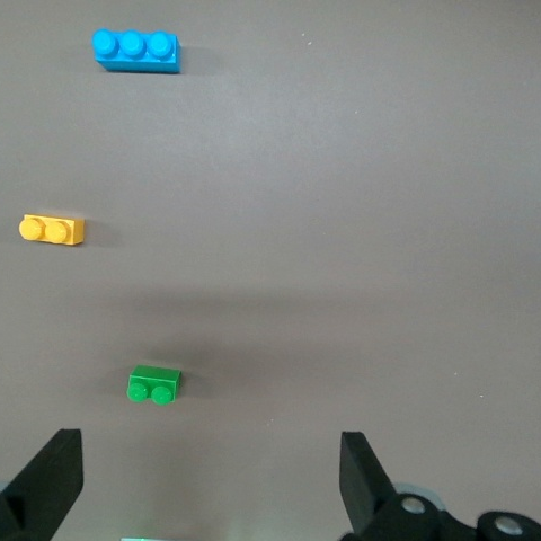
(1) A hand sweeping in sideways from the left side of the frame would come level with which one first, the green brick at <153, 386> or the yellow block at <52, 230>?
Solution: The yellow block.
(2) Counting the yellow block at <52, 230> and the blue brick at <136, 50>, how many lie further left in the image than the blue brick at <136, 50>: one or none?
Solution: One.
(3) Dragging the green brick at <153, 386> to the right in the image: toward the centre or away from the centre?
Solution: Toward the centre.
